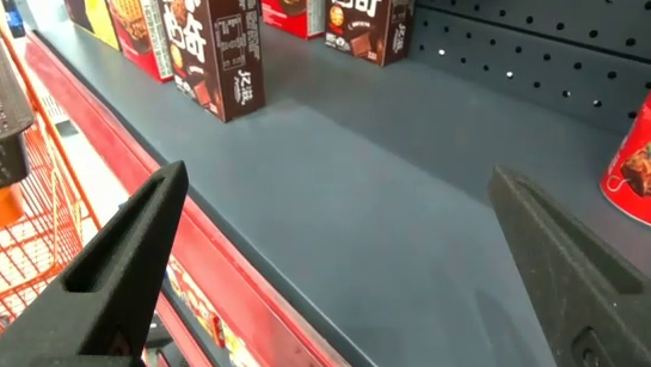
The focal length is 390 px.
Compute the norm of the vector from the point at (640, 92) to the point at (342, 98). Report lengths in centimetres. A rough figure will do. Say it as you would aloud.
Twenty-seven centimetres
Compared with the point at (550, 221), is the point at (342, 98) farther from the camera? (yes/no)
Yes
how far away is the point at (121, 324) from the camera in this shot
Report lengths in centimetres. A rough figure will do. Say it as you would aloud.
Eight centimetres
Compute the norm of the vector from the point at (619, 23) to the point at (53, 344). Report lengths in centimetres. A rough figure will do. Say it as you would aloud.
Forty-six centimetres
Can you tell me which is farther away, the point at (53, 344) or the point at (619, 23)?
The point at (619, 23)
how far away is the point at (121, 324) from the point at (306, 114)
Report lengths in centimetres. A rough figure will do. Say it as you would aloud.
Thirty-two centimetres
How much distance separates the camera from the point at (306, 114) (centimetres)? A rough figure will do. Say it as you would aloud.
Thirty-eight centimetres
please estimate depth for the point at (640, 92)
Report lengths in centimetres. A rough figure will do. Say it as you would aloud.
Thirty-six centimetres
